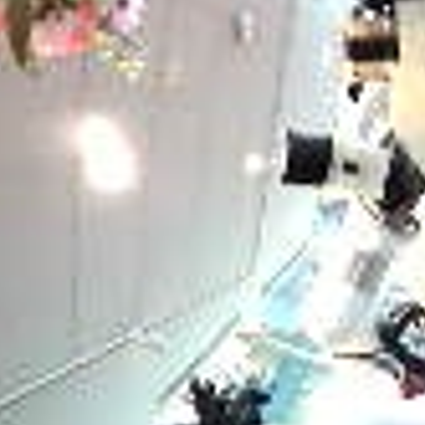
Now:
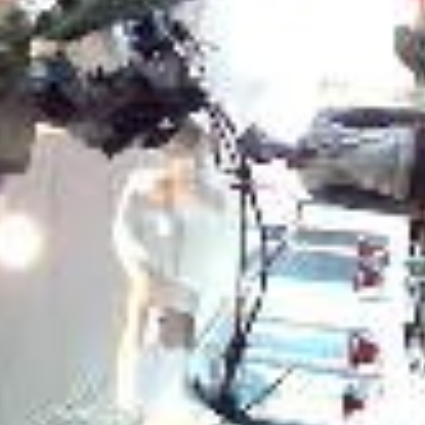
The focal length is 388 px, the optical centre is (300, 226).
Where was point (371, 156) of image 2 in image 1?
moved
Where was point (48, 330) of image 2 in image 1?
[134, 254]
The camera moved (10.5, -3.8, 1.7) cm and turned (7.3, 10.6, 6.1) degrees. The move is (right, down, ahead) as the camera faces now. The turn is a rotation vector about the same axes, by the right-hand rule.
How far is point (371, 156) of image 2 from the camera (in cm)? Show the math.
In image 1: it moved, so can't triangulate
Depth ≈ 168.7 cm
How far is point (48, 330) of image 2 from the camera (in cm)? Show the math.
In image 1: (134, 254)
Lens distortion: too large to triangulate
Depth ≈ 223.0 cm
